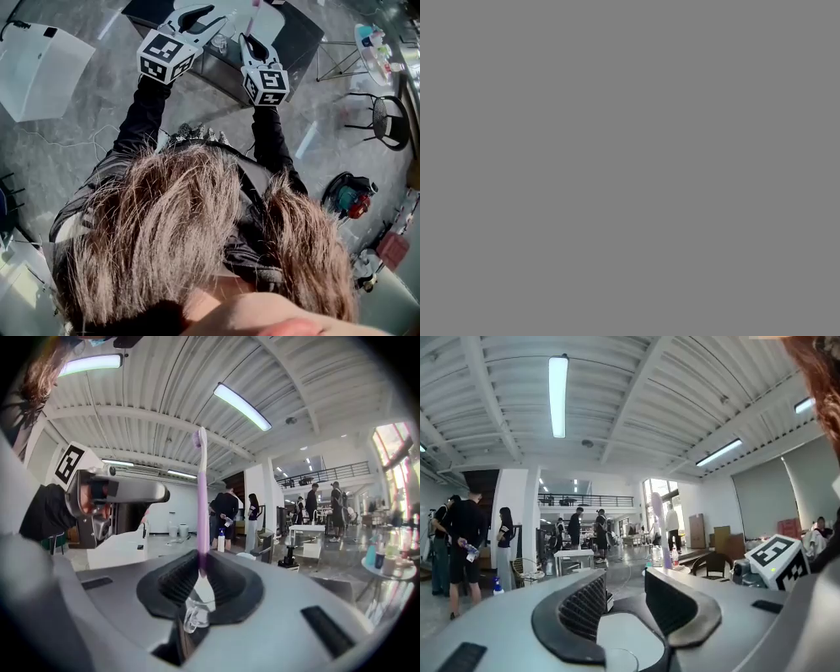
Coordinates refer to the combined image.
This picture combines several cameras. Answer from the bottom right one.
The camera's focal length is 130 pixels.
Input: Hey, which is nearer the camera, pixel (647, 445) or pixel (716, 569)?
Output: Pixel (716, 569)
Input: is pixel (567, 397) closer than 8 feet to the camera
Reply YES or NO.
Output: YES
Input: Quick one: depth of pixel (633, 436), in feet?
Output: Around 7.4 feet
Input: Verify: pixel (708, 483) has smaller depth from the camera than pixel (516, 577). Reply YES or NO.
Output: NO
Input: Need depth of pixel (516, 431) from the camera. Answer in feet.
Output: Around 5.0 feet
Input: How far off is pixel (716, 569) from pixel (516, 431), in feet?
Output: Around 12.3 feet
